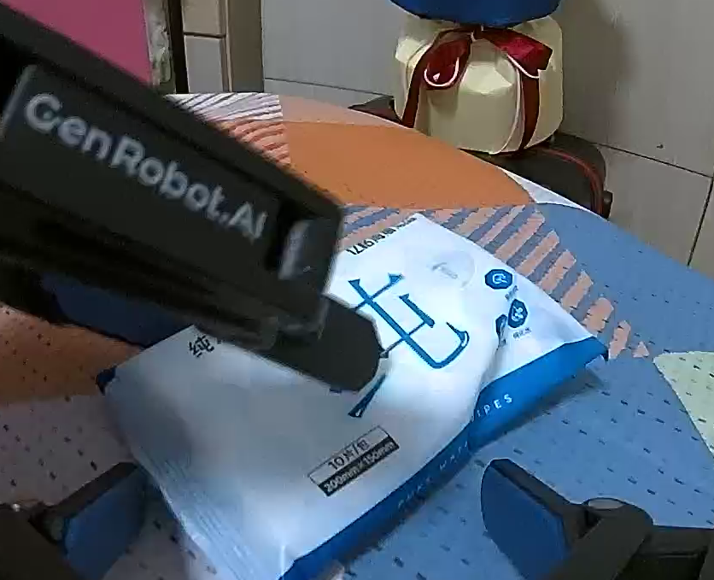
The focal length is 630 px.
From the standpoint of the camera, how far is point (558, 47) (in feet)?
2.10

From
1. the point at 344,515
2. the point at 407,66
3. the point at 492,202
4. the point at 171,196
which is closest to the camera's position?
the point at 171,196

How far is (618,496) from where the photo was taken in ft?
0.52

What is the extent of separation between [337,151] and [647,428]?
226 mm

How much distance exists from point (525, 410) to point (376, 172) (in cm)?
17.5

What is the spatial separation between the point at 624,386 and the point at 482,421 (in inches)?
2.55

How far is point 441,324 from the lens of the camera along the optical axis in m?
0.17

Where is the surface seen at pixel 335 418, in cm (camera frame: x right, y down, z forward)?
(-0.5, 2.9, 14.3)

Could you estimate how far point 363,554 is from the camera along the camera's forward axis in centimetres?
13.9

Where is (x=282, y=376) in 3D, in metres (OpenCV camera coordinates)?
(-0.018, 0.021, 0.153)

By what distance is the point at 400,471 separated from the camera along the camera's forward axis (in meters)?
0.14

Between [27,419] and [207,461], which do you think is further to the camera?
[27,419]

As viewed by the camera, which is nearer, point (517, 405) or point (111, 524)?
point (111, 524)

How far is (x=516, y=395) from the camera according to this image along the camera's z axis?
16.6 cm

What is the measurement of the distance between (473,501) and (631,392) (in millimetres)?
75

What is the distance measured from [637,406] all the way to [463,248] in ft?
0.25

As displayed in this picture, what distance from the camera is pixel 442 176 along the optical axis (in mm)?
331

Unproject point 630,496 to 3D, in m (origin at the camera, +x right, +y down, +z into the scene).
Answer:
(0.076, 0.055, 0.157)

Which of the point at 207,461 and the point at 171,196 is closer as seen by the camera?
the point at 171,196

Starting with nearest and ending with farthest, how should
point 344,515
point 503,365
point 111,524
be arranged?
point 111,524 < point 344,515 < point 503,365

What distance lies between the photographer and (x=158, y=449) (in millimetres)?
141

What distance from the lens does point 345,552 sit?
13.9cm
